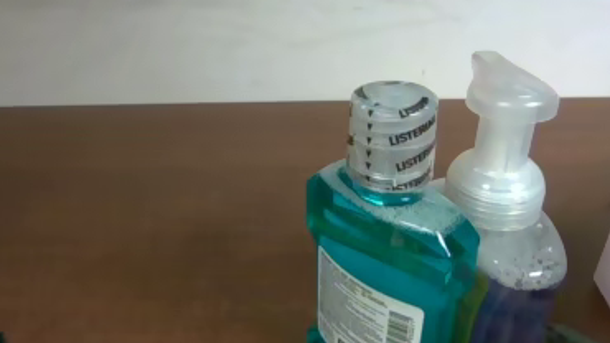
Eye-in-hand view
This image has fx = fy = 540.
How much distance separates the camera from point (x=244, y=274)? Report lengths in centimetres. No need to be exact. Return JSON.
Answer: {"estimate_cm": 37}
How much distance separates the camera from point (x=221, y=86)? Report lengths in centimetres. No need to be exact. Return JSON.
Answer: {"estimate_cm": 63}
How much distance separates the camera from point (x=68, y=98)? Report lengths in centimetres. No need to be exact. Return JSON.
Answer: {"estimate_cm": 63}
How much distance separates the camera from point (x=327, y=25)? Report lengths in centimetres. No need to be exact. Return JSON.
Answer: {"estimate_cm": 60}
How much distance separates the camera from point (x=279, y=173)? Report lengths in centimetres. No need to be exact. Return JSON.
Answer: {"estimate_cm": 49}
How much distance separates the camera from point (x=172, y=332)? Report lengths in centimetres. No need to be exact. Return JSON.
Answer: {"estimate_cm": 32}
